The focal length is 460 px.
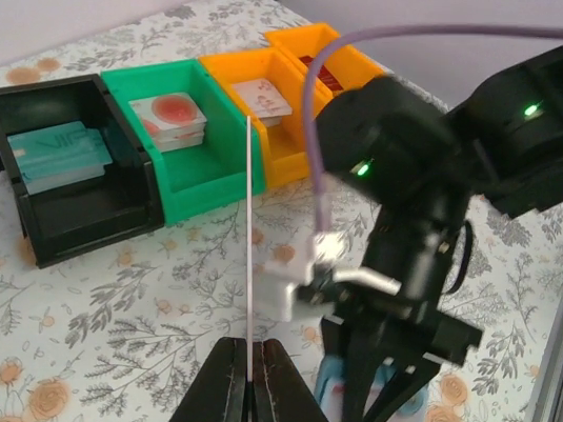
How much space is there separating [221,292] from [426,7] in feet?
2.078

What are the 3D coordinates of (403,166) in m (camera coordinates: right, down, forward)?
(0.073, -0.027, 0.281)

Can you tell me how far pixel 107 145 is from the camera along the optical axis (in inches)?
18.87

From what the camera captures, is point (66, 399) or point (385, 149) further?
point (66, 399)

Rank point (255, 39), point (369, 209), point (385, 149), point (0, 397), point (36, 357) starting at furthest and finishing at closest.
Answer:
1. point (255, 39)
2. point (369, 209)
3. point (36, 357)
4. point (0, 397)
5. point (385, 149)

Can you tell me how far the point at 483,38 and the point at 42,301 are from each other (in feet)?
2.488

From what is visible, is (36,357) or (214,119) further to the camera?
(214,119)

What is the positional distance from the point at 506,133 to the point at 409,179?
59 millimetres

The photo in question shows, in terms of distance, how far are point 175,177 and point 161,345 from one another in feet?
0.651

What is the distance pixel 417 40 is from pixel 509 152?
631mm

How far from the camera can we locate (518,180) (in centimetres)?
27.0

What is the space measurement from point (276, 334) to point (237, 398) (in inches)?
14.59

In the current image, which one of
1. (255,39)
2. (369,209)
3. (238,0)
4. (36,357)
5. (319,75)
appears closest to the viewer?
(36,357)

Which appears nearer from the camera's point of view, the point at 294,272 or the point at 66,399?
the point at 294,272

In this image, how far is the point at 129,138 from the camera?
0.424 metres

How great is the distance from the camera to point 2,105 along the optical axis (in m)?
0.423

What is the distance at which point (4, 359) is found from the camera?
0.345 meters

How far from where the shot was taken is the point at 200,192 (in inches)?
17.85

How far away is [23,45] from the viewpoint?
560 millimetres

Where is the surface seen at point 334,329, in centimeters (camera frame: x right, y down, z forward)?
(3.4, 7.9, 31.0)

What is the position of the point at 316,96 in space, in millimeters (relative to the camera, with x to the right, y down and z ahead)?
(41, -140, 558)

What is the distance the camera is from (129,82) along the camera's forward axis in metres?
0.498

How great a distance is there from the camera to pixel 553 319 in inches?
21.36
